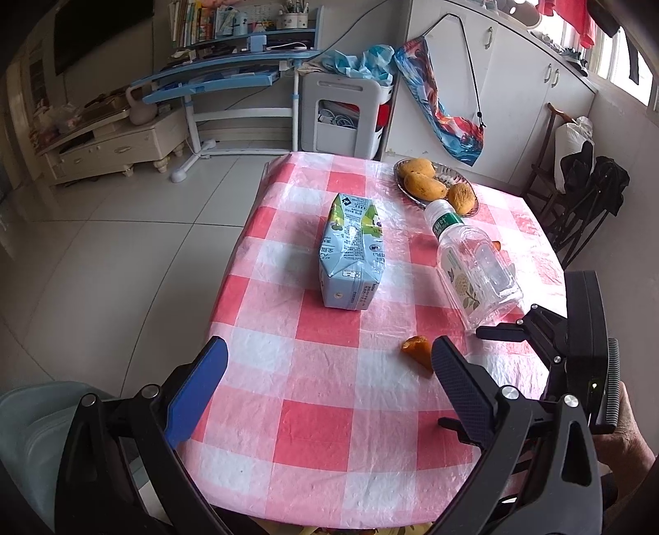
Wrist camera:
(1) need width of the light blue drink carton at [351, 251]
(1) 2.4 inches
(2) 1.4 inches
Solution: (1) 2.4 inches
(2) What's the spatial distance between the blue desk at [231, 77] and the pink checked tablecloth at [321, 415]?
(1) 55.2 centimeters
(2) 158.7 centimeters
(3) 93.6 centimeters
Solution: (3) 93.6 centimeters
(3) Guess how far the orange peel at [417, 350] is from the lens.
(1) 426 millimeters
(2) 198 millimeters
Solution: (2) 198 millimeters
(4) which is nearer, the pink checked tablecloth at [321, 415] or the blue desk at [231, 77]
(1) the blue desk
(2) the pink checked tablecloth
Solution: (2) the pink checked tablecloth
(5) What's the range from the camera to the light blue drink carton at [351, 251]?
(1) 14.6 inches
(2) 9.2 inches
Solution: (2) 9.2 inches
